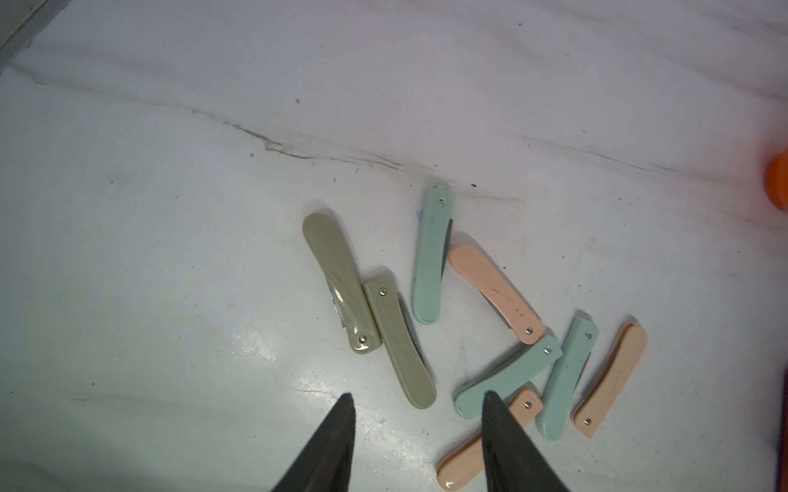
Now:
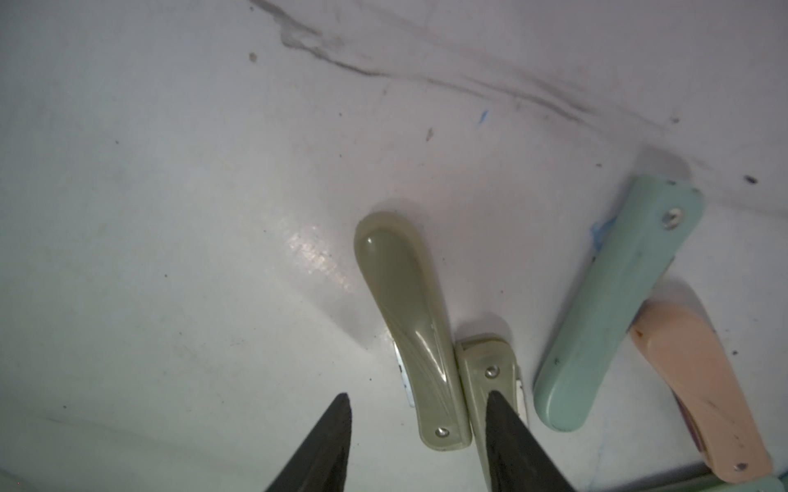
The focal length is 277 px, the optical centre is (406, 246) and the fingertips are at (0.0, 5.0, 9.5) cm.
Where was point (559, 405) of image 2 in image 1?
[421, 304]
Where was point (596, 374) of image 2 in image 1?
[435, 282]
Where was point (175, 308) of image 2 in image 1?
[194, 287]
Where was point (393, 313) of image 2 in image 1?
[325, 263]
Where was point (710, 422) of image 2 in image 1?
[500, 303]
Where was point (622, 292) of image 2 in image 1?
[432, 237]
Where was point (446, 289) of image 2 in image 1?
[354, 251]
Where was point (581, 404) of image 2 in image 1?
[433, 302]
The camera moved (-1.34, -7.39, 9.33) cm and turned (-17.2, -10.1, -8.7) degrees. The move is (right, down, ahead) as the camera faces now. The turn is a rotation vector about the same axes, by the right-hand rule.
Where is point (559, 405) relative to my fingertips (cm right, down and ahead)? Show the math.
Match in image 1: (421, 304)
Lens distortion: small
Corrected for the turn = (421, 304) rotated by (17.2, 10.1, 8.7) degrees = (468, 226)
Disparity in y = 226 − 405 = -179 px
Pixels from centre = 226 − 246 = -20 px
Depth = (focal length × move down − pixels from centre × move ahead) / disparity = (277 × (-7.39) − (-20) × 9.33) / (-179) = (-2047.03 − (-186.6)) / (-179) = -1860.43 / (-179) = 10.4 cm
Right of the camera ≈ 5.7 cm
Down from the camera ≈ 5.6 cm
From the fingertips = (right, down, depth) − fingertips = (5.7, 5.6, 10.4) − (0.0, 5.0, 9.5) = (5.7, 0.6, 0.9) cm
Between the fingers? no
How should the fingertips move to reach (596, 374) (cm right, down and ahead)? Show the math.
Match in image 1: (435, 282)
Lens distortion: small
Corrected for the turn = (435, 282) rotated by (17.2, 10.1, 8.7) degrees = (487, 206)
Disparity in y = 206 − 374 = -168 px
Pixels from centre = 206 − 246 = -40 px
Depth = (focal length × move down − pixels from centre × move ahead) / disparity = (277 × (-7.39) − (-40) × 9.33) / (-168) = (-2047.03 − (-373.2)) / (-168) = -1673.83 / (-168) = 10.0 cm
Right of the camera ≈ 6.9 cm
Down from the camera ≈ 4.3 cm
From the fingertips = (right, down, depth) − fingertips = (6.9, 4.3, 10.0) − (0.0, 5.0, 9.5) = (6.9, -0.7, 0.5) cm
Between the fingers? no
